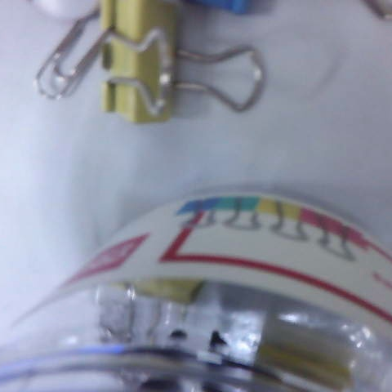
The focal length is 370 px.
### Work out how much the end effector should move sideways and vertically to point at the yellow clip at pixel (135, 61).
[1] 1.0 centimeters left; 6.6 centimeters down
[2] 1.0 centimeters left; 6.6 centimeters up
[2]

